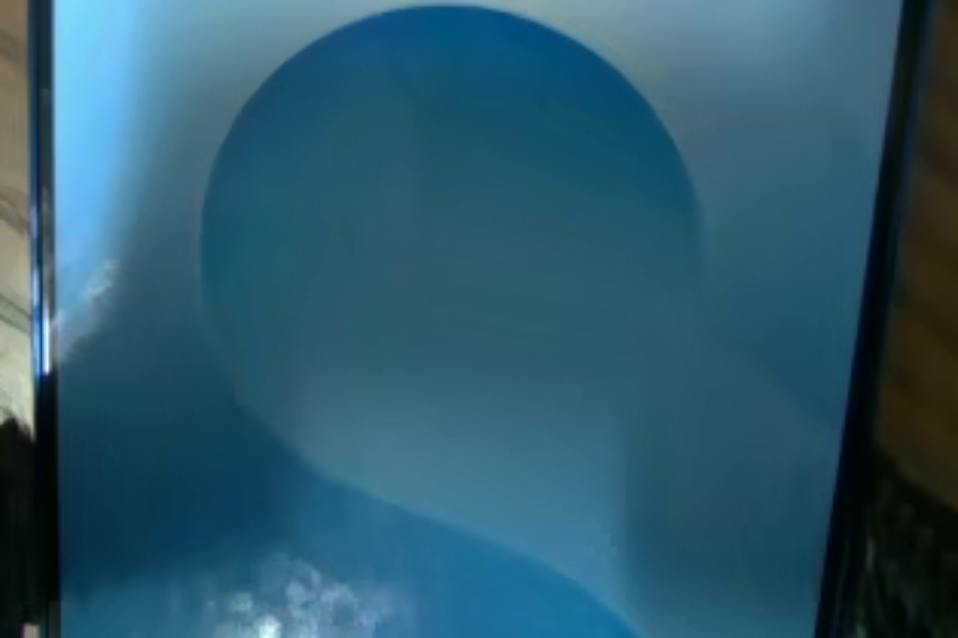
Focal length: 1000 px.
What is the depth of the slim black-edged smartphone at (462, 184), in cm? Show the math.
Real span ~ 7.5 cm
Endpoints: (35, 184), (898, 184)
Span in the image = 898 - 35 = 863 px
Distance = focal length * real span / span in the image = 1000 * 7.5 / 863 = 8.7 cm
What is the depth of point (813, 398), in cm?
8.6
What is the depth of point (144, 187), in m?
0.087
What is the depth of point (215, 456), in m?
0.090
